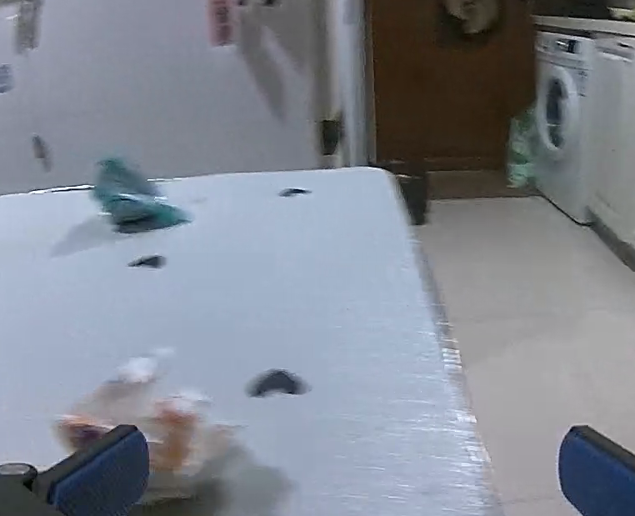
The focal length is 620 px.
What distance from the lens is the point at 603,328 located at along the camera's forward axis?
180.5cm

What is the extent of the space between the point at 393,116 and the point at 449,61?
1.407 ft

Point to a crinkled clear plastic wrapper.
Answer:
[158, 428]

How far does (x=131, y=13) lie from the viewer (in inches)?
44.61

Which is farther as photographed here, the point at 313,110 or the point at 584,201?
the point at 584,201

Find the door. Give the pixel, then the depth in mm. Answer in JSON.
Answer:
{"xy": [447, 11], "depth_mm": 3069}

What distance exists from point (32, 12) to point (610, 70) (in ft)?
6.581

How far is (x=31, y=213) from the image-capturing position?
2.121ft

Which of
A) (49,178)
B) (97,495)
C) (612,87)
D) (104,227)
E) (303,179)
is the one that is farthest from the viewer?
(612,87)

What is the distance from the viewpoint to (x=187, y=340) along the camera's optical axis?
1.211ft

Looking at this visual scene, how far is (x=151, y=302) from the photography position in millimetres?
419

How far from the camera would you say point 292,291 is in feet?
1.386

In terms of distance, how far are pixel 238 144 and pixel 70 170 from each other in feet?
1.238

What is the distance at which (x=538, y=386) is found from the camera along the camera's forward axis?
1.556 m

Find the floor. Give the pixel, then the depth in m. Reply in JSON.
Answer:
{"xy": [564, 295], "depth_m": 2.030}

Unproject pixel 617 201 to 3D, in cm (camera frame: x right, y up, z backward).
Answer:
(117.3, 23.3, -224.0)

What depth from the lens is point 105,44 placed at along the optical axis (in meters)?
1.158

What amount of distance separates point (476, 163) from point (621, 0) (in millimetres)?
1241

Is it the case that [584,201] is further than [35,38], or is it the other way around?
[584,201]

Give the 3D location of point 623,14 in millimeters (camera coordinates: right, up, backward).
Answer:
(1375, 1130, -2434)
